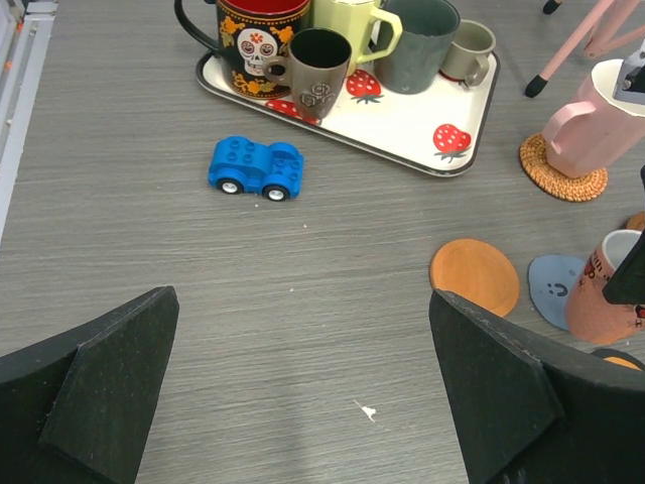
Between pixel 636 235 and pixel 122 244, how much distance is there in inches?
17.82

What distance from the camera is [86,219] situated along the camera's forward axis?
1.385 ft

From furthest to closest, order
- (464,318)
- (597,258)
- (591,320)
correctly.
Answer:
(591,320)
(597,258)
(464,318)

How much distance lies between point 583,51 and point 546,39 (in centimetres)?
5.6

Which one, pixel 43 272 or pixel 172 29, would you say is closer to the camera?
pixel 43 272

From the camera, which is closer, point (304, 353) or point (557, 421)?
point (557, 421)

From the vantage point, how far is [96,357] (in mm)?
91

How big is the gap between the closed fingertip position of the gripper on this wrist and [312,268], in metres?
0.277

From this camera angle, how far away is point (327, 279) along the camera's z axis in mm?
422

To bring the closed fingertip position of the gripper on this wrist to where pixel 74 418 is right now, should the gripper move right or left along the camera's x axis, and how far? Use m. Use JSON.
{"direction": "left", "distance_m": 0.041}

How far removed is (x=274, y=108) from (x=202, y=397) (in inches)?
13.02

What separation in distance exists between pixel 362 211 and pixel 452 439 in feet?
0.763

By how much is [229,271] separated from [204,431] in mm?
142

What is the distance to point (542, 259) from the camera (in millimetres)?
463

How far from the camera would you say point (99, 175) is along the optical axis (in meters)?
0.449

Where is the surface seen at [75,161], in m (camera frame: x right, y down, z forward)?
(-0.265, -0.086, 0.455)

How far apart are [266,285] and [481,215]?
0.822 ft

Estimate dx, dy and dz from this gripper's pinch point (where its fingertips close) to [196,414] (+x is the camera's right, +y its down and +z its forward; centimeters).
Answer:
(-9.5, 12.1, 19.8)

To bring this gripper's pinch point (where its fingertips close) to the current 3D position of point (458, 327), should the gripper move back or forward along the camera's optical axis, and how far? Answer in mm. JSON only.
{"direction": "back", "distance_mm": 28}

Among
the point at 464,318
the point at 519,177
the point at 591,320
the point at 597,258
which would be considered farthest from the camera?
the point at 519,177

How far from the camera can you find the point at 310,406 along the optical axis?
361 mm

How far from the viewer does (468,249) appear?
453 millimetres

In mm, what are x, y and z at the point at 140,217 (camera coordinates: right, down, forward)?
(-183, -25, 431)

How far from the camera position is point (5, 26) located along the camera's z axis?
593 mm

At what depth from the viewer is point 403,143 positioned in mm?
521

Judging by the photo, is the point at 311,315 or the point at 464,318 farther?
the point at 311,315

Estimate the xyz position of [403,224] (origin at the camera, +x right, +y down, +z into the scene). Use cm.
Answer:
(8.6, -1.9, 46.6)
